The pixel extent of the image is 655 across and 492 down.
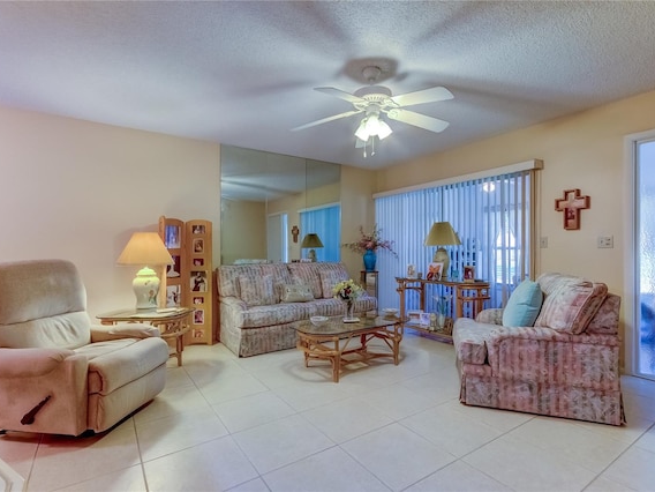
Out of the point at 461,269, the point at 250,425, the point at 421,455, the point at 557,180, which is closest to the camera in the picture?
the point at 421,455

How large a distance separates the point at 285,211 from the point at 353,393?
9.65 ft

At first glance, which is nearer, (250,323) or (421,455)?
(421,455)

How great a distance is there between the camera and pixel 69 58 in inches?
97.0

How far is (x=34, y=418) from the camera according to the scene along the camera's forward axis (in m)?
2.03

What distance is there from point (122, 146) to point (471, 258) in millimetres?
4238

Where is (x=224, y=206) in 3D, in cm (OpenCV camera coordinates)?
(-134, -52, 459)

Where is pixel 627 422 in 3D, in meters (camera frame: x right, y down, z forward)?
(1.94, 1.14, 2.23)

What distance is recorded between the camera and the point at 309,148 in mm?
4653

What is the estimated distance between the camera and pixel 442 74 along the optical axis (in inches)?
105

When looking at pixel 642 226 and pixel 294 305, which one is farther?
pixel 294 305

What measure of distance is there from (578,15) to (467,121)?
5.48ft

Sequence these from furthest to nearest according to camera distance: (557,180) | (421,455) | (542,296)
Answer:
(557,180) > (542,296) > (421,455)

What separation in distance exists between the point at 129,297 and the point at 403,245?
369cm

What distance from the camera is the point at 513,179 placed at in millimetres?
3929

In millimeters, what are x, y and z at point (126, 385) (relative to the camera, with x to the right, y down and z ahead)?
(-1275, 882, 2243)

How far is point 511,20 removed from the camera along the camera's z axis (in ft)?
6.68

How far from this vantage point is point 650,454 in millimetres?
1876

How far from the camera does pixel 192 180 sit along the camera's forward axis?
4.32 m

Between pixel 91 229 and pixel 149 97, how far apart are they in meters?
1.58

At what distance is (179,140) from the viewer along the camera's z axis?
13.9ft

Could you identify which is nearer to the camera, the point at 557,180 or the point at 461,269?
the point at 557,180

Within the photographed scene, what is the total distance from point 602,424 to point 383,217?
3975 millimetres
